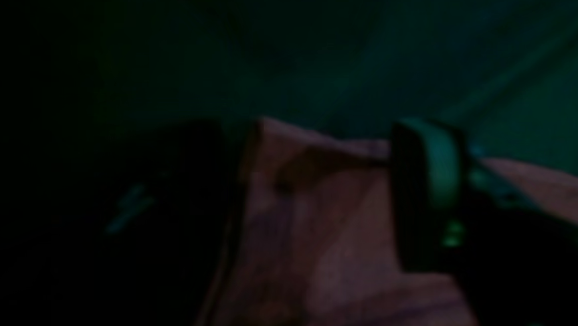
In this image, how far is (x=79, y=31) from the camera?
10.9cm

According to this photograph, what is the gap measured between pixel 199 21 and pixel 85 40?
34mm

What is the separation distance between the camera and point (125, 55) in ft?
0.371

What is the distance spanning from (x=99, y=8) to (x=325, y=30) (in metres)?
0.073

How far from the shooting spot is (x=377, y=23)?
5.43 inches

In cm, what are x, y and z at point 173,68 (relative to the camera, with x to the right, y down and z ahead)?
(-3.7, -3.0, 11.8)

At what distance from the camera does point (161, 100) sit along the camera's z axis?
0.118 meters

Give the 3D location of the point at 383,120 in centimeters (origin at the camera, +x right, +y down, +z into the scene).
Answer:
(3.8, -1.7, 14.3)

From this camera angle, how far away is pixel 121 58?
11.3 cm

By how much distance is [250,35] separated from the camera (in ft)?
0.406

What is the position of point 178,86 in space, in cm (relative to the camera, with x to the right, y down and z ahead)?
(-3.5, -2.4, 11.9)

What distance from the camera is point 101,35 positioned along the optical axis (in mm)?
111

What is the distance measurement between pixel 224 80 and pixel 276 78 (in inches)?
0.71

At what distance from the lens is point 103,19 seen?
110 millimetres

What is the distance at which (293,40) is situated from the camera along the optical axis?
128 millimetres

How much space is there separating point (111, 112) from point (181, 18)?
3.6 centimetres
